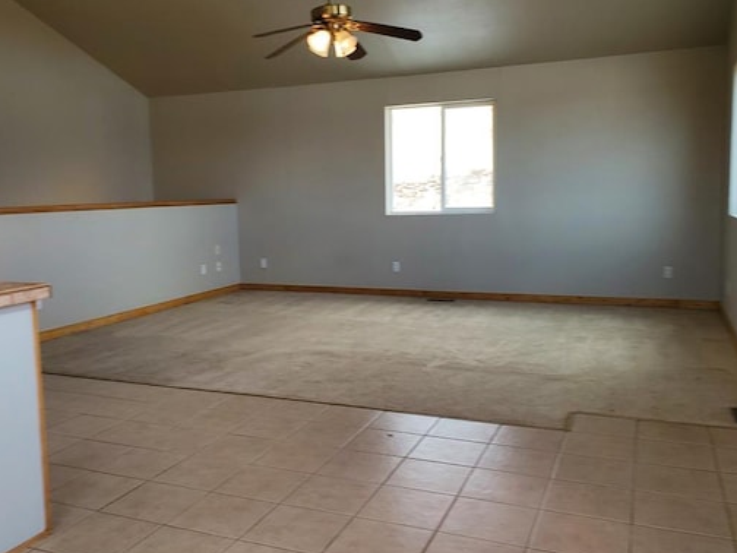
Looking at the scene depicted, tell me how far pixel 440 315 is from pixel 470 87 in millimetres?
2567

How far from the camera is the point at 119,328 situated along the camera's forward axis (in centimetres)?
581

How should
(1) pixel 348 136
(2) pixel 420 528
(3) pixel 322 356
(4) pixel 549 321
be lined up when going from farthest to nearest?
(1) pixel 348 136 → (4) pixel 549 321 → (3) pixel 322 356 → (2) pixel 420 528

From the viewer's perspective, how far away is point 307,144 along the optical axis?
7.61 meters

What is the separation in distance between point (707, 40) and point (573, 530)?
17.3 feet

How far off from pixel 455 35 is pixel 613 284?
298 centimetres

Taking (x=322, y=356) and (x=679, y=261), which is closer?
(x=322, y=356)

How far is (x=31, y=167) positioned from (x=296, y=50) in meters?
3.25

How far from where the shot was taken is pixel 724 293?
19.0 feet

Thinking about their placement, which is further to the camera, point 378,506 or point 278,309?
point 278,309

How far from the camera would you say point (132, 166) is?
26.9 feet

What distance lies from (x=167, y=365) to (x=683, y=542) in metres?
3.45

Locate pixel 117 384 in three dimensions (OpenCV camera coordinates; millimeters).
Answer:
(-1649, 705, 4084)

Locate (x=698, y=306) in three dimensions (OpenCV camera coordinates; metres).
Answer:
(3.20, 0.29, 6.23)

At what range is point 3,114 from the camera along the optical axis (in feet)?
21.5

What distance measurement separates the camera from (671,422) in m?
3.30

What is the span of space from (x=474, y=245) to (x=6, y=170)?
5175mm

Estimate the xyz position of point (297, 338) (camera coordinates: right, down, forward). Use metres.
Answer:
(-0.60, 0.52, 5.30)

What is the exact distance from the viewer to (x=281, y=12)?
19.7 feet

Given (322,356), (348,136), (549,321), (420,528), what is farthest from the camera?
(348,136)

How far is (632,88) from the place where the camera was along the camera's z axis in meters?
6.22

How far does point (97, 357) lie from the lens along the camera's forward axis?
4.73 metres

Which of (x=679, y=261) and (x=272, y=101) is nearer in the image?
(x=679, y=261)
